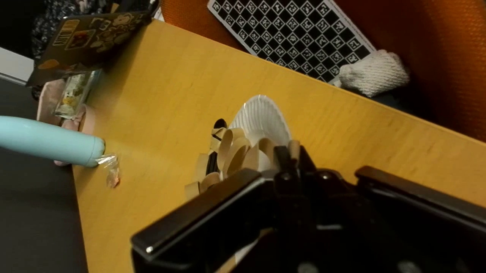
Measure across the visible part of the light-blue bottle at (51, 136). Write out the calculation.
Actual size ≈ 6.6 cm
Edges: (46, 157), (54, 125)
Size in pixels = √((54 − 46)² + (157 − 125)²) = 33 px
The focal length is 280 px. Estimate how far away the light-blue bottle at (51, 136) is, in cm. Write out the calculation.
Distance = focal length × actual size / size in pixels = 280 × 6.6 / 33 = 56.0 cm
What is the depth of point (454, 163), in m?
0.170
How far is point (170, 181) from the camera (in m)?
0.397
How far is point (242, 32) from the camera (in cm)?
58.4
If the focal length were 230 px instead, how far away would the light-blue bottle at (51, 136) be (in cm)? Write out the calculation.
Distance = focal length × actual size / size in pixels = 230 × 6.6 / 33 = 46.0 cm
